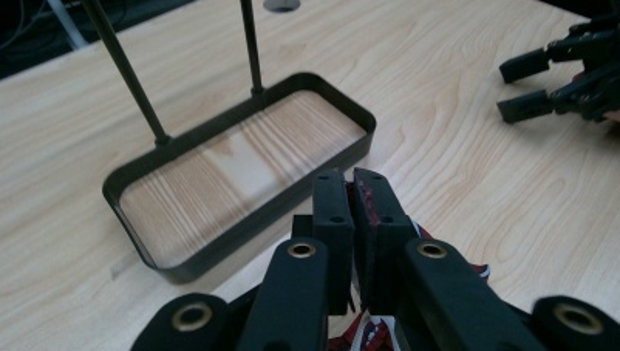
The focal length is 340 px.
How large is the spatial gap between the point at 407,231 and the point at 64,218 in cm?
27.6

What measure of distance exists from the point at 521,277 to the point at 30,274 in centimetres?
33.7

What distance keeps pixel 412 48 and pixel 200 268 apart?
32.4cm

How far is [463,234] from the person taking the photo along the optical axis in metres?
0.25

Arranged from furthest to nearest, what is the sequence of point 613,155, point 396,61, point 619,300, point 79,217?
1. point 396,61
2. point 613,155
3. point 79,217
4. point 619,300

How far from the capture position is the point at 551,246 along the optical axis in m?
0.24

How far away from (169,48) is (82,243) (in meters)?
0.24

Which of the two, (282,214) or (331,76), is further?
(331,76)

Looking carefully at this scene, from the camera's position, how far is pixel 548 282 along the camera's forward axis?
224 mm

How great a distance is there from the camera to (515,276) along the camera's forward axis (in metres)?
0.23

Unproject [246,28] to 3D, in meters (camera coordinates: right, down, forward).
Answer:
(-0.046, -0.106, 0.243)

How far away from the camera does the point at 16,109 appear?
0.33 m

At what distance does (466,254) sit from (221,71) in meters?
0.29

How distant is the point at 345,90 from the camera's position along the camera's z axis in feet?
1.12

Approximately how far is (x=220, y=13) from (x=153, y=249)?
0.33 metres

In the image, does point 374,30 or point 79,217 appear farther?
point 374,30

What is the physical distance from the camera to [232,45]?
387mm

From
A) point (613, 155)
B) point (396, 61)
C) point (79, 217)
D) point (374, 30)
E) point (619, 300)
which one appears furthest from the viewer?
point (374, 30)

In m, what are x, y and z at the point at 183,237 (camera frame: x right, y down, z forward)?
(-0.089, 0.044, 0.236)

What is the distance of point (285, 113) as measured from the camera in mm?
308

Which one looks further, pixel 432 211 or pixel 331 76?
pixel 331 76

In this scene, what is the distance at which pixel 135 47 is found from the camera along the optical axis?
1.265 ft

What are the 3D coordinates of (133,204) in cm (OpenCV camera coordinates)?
(-13.2, 2.2, 25.2)
